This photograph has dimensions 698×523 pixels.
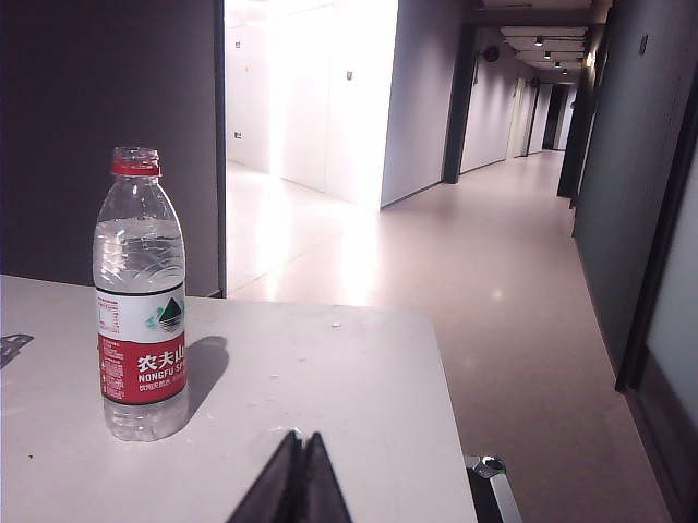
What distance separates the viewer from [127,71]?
2.01 meters

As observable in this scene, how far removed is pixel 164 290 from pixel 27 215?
5.270ft

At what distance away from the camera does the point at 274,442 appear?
413 mm

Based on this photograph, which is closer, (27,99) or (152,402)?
(152,402)

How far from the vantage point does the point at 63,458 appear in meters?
0.38

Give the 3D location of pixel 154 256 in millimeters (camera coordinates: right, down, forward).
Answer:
(-147, -2, 364)

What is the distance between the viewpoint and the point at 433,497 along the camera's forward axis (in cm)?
36.5

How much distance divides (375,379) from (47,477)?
0.30m

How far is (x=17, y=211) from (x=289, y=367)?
4.983 feet

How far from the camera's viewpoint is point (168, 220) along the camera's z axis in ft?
1.23

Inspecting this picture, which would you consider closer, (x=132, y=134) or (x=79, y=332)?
(x=79, y=332)

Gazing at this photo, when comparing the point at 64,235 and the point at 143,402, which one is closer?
the point at 143,402

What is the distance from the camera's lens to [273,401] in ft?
1.55

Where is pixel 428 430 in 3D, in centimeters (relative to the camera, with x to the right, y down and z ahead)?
(6.5, 15.2, 44.3)

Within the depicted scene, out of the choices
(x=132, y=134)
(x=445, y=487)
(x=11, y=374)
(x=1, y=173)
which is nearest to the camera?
(x=445, y=487)

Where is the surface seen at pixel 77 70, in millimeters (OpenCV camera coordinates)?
(-984, -674, 1768)

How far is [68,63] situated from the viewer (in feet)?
5.64

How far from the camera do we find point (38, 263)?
5.695 ft

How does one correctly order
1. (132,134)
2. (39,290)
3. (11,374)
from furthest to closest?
(132,134), (39,290), (11,374)

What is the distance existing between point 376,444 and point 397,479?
0.04 m

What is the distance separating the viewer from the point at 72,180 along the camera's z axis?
182.4cm

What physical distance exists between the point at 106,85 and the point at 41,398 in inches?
70.86

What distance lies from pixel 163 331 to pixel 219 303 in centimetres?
32.5
